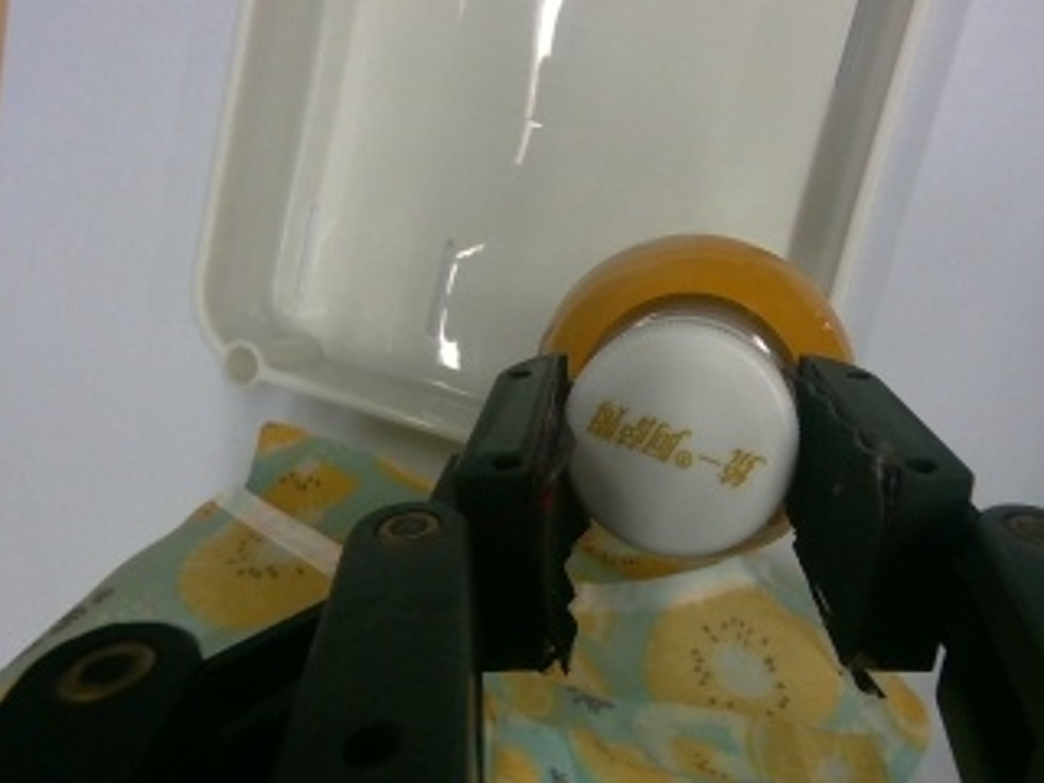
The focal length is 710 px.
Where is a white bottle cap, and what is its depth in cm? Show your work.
Position in the image: (680, 402)
Endpoints: (672, 318), (694, 552)
Size in the image = √((694 - 672)² + (552 - 318)²) = 235 px
Physical size ≈ 3.1 cm
Distance from the camera = focal length · physical size / size in the image = 710 · 3.1 / 235 = 9.4 cm
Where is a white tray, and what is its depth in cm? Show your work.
Position in the image: (471, 141)
Endpoints: (207, 220), (849, 220)
Size in the image = 849 - 207 = 642 px
Physical size ≈ 21.4 cm
Distance from the camera = focal length · physical size / size in the image = 710 · 21.4 / 642 = 23.7 cm
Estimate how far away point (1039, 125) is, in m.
0.23
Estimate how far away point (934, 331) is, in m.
0.24
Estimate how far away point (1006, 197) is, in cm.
22.9
